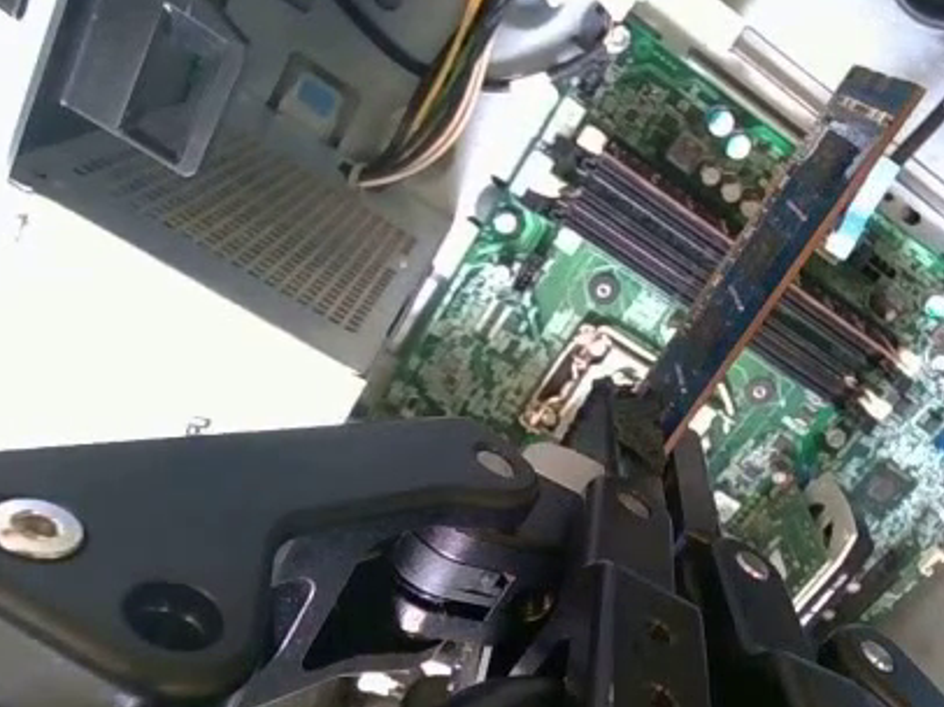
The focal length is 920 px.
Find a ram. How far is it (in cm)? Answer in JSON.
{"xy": [780, 236], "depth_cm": 14.8}
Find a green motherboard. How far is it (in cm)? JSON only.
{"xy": [568, 308], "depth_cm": 35.1}
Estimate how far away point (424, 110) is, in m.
0.312
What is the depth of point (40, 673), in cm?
6.2
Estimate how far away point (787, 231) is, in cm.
14.6
